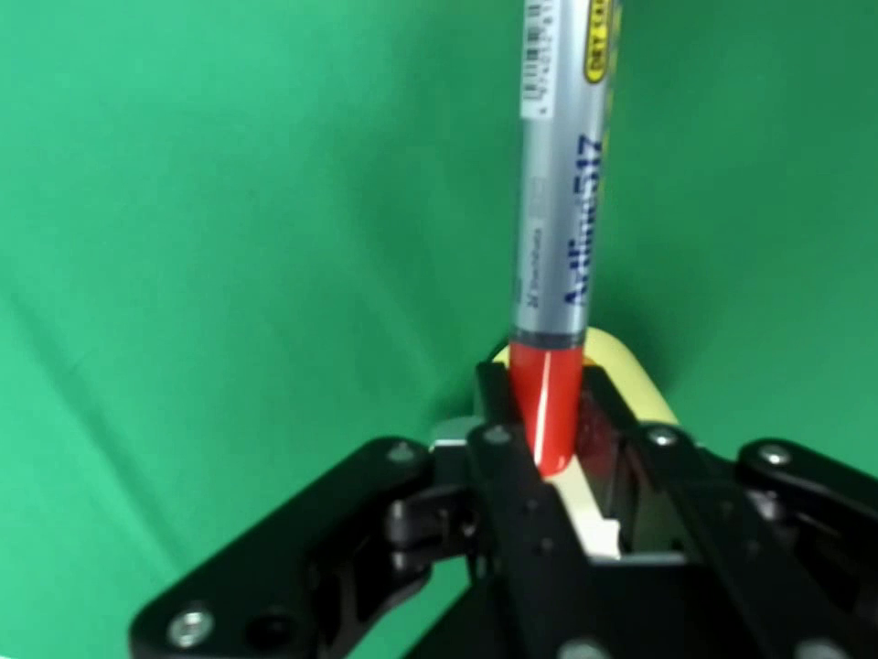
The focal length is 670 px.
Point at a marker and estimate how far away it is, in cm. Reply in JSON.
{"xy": [572, 26], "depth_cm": 12.3}
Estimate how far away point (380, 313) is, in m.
0.315
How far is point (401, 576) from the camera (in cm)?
12.1
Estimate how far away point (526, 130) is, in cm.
13.5
